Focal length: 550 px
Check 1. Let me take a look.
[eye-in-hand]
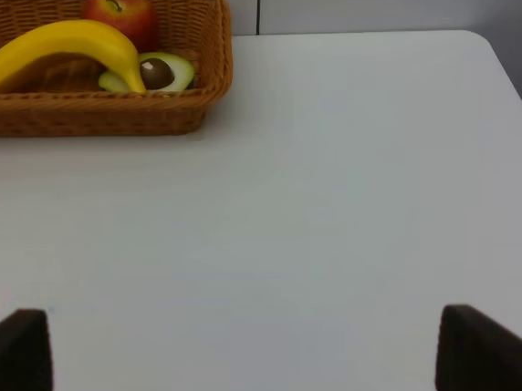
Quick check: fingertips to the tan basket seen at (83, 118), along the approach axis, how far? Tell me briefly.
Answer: The tan basket seen at (83, 118) is 371 mm ahead.
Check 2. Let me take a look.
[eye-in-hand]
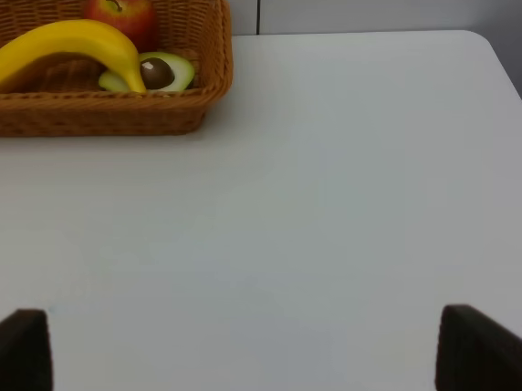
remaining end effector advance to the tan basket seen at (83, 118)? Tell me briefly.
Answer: About 371 mm, forward only.
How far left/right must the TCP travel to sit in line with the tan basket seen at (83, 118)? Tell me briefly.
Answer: Roughly 129 mm left for the tan basket seen at (83, 118).
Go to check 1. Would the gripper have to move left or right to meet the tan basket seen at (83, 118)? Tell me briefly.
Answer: left
